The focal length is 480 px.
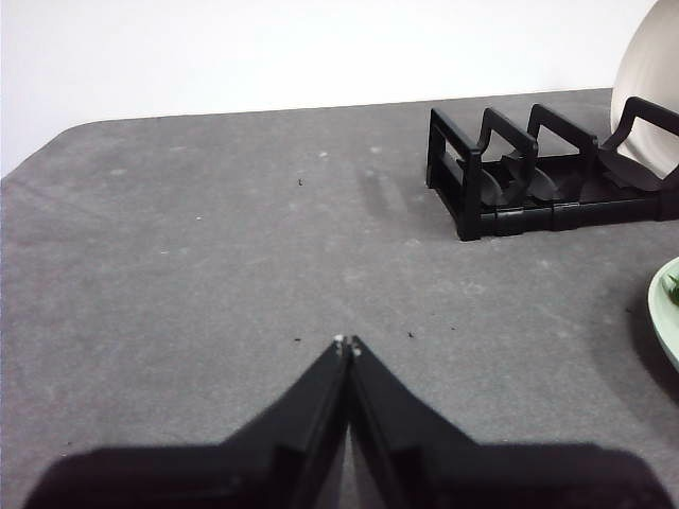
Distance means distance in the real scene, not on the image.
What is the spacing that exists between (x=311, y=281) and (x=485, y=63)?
0.543 meters

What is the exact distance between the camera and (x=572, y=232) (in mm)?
406

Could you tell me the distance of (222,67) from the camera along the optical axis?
69.2 centimetres

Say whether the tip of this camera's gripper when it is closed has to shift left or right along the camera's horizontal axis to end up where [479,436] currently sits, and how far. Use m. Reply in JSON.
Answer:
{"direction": "right", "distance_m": 0.067}

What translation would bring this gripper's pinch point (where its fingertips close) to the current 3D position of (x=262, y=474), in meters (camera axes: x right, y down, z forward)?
(-0.009, -0.003, -0.080)

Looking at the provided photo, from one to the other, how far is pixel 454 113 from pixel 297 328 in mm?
486

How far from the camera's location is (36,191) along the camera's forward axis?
20.12 inches

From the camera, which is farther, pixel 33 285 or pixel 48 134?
pixel 48 134

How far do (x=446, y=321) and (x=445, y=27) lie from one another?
54.2cm

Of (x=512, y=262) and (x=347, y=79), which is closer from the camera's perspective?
(x=512, y=262)

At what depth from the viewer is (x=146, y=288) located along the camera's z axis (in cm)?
35.9

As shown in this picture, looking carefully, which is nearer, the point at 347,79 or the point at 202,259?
the point at 202,259

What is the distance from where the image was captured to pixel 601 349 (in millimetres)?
293

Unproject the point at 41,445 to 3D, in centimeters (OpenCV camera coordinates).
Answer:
(-15.8, 9.9, 25.0)

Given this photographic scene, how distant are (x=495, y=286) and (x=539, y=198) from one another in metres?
0.116

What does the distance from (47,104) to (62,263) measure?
0.417 meters

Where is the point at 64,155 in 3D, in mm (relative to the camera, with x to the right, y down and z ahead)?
(-351, -124, 600)

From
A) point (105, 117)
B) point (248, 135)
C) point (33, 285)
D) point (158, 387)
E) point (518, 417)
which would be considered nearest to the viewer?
point (518, 417)

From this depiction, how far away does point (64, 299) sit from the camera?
353mm

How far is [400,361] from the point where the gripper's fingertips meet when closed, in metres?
0.165

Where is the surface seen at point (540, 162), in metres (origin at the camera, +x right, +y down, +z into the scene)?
(0.197, -0.095, 0.493)

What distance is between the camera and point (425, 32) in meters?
0.703

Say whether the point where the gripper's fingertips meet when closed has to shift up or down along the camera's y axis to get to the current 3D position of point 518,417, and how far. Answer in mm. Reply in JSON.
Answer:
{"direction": "down", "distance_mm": 58}

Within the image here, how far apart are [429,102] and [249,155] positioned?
0.307 m

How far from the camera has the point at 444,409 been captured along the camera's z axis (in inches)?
10.21

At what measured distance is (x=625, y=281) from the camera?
347 mm

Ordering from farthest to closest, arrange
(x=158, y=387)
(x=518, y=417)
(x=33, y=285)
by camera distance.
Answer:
1. (x=33, y=285)
2. (x=158, y=387)
3. (x=518, y=417)
